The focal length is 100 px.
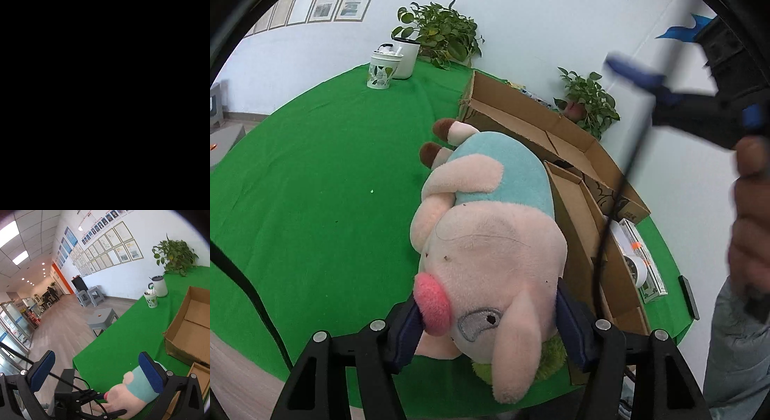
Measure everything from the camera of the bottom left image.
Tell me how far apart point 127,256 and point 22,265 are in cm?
395.6

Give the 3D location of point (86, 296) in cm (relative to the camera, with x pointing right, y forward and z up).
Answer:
(-60.6, 318.3, 60.2)

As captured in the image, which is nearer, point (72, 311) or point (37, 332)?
point (72, 311)

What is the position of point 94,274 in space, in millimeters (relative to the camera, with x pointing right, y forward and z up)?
(-266, 2485, 1086)

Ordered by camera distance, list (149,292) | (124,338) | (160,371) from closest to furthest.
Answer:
(160,371) → (124,338) → (149,292)

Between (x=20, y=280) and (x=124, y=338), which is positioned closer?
(x=124, y=338)

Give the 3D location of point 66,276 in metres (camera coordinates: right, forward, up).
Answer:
(-1.980, 4.594, 2.014)

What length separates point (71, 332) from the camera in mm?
2225

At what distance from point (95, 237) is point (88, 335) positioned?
1918 mm

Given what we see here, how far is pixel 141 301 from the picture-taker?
58.4 centimetres

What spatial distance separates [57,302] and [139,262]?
5.505m

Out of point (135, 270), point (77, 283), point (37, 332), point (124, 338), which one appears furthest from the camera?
point (37, 332)

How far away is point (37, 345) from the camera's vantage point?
2585mm

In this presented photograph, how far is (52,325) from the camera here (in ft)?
10.793

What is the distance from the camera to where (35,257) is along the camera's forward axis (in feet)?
9.217

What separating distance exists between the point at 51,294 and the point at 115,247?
526.2 cm

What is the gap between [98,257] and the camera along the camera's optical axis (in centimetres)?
185.0

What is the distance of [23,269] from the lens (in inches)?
114.44

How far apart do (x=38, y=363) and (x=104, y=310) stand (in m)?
1.249

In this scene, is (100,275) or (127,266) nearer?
(127,266)

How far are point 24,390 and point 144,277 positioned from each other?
1.637 meters

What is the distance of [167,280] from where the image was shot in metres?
0.647

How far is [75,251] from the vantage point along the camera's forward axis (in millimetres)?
2261
